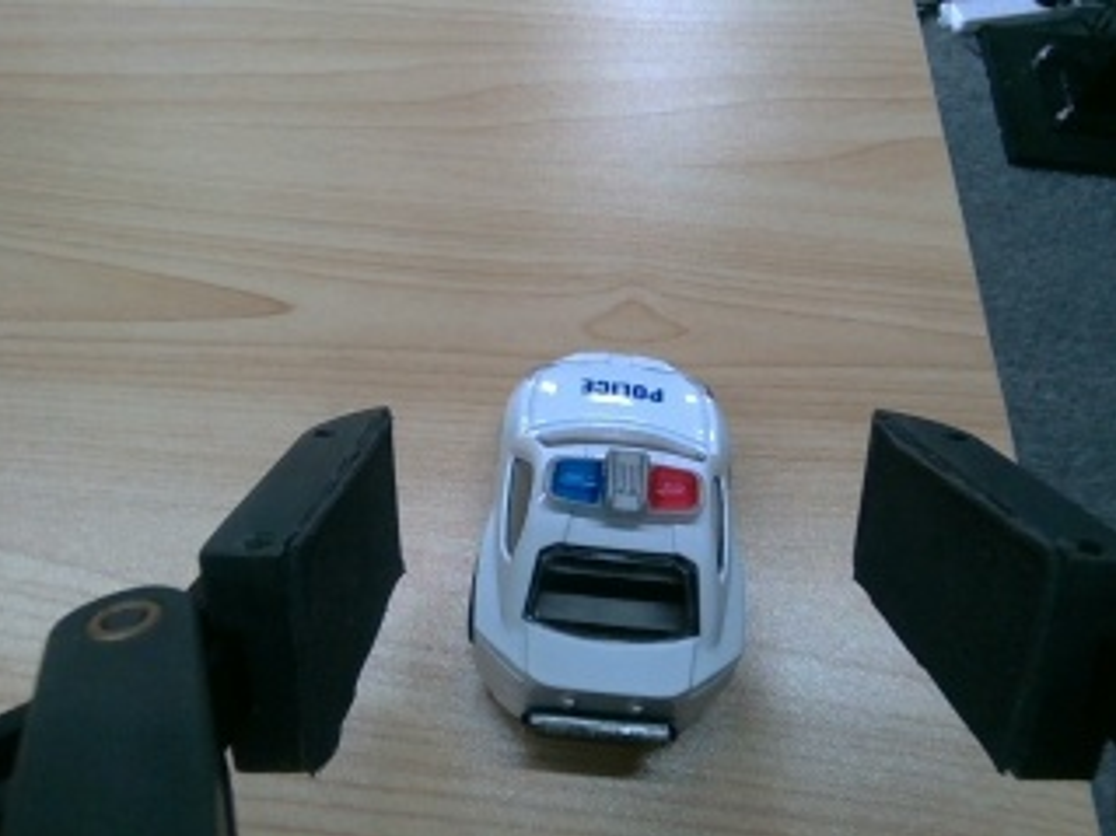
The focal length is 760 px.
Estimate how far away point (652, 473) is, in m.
0.105
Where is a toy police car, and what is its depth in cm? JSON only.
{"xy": [610, 540], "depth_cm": 10.4}
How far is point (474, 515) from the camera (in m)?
0.141
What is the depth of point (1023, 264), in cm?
100.6
